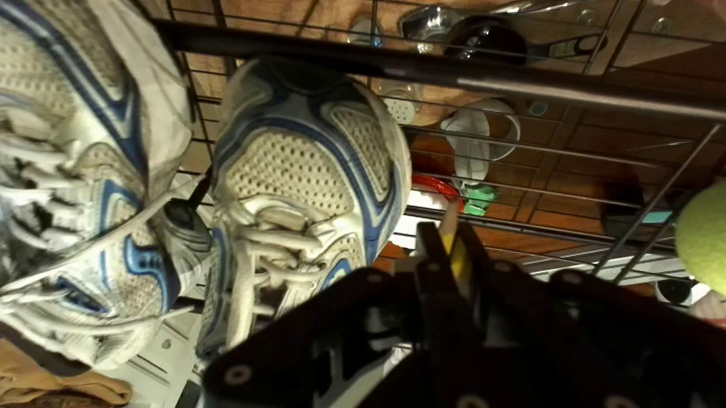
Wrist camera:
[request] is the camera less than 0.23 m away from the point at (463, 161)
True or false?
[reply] False
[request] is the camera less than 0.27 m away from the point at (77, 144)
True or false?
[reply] True
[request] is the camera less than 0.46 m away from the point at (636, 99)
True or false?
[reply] True
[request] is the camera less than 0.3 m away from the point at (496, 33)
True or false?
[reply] False
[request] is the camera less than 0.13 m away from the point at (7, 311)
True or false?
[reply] False
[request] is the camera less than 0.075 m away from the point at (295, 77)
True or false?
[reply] False
